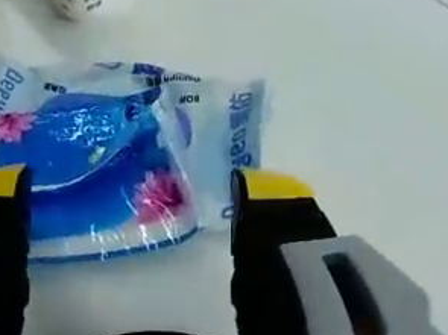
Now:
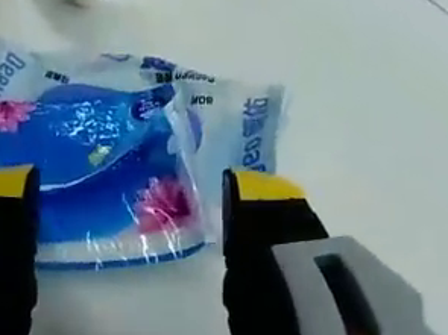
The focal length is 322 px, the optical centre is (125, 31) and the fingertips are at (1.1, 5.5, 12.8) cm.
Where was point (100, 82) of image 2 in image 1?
[95, 90]
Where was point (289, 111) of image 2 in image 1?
[272, 102]
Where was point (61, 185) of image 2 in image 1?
[63, 184]
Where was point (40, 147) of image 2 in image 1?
[42, 152]
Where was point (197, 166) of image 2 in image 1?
[188, 159]
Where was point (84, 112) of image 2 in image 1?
[81, 118]
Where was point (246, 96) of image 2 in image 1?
[231, 92]
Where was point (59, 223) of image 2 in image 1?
[65, 219]
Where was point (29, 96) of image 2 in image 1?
[30, 107]
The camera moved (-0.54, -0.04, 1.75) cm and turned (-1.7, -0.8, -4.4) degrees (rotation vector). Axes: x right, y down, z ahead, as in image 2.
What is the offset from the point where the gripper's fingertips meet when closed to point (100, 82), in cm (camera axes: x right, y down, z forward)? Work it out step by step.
In image 1: (95, 90)
Lens distortion: small
Corrected for the turn = (95, 90) rotated by (1.7, 0.8, 4.4) degrees = (96, 78)
Shift in x = 96 - 100 = -4 px, too small to triangulate
Depth ~ 22.7 cm
Right of the camera = (x - centre x) * depth / focal length = (100 - 125) * 22.7 / 322 = -1.8 cm
Down from the camera = (y - centre y) * depth / focal length = (82 - 31) * 22.7 / 322 = 3.6 cm
Offset = (right, down, depth) - fingertips = (-1.8, 3.6, 22.7) - (1.1, 5.5, 12.8) = (-2.9, -1.9, 9.9) cm
Between the fingers? no
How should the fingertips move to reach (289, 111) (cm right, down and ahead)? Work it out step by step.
In image 1: (272, 102)
Lens distortion: too large to triangulate
Depth ~ 19.3 cm
Right of the camera ~ 11.1 cm
Down from the camera ~ 5.4 cm
Offset = (right, down, depth) - fingertips = (11.1, 5.4, 19.3) - (1.1, 5.5, 12.8) = (10.0, -0.1, 6.5) cm
Between the fingers? no
